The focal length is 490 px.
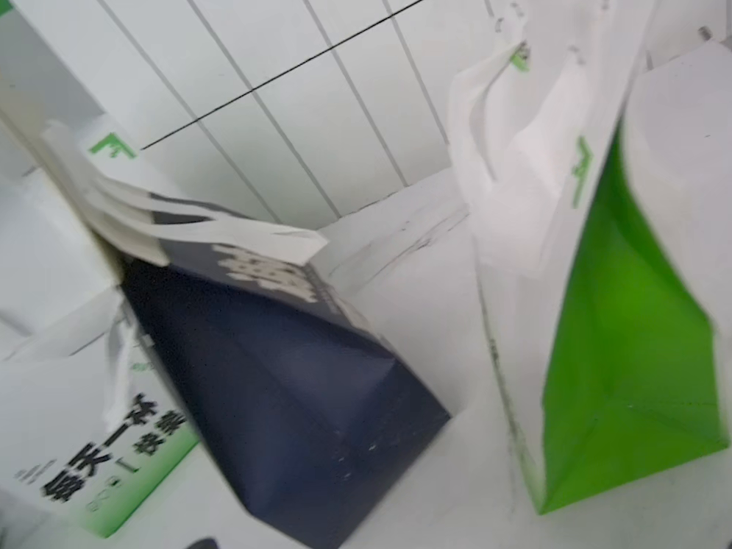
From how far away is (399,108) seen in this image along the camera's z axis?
46.1 cm

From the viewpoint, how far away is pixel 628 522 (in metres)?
0.212

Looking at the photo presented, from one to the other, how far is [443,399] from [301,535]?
110mm

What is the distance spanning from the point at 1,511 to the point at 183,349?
425 millimetres

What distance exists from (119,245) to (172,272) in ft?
0.066

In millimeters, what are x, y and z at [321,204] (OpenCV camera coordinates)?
(-39, -65, 527)

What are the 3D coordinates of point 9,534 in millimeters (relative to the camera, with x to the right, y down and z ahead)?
(-291, 206, 486)

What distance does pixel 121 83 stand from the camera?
464 millimetres

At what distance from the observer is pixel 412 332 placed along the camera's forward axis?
37.2 centimetres

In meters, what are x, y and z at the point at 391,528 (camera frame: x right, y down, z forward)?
(0.016, 0.135, 0.283)

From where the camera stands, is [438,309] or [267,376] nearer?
[267,376]

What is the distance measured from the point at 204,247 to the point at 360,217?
0.967 ft

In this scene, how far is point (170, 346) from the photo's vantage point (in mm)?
211

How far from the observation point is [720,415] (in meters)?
0.189

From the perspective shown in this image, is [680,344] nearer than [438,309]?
Yes

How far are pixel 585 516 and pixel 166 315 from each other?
20.7 cm

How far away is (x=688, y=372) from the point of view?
173mm

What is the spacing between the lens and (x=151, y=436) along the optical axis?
0.428m

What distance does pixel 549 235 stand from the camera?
0.441ft

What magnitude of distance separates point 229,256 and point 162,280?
0.032 m

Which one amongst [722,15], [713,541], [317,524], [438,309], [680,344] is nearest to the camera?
[680,344]

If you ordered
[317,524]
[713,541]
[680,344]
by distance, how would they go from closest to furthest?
[680,344], [713,541], [317,524]

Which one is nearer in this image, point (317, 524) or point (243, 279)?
point (243, 279)
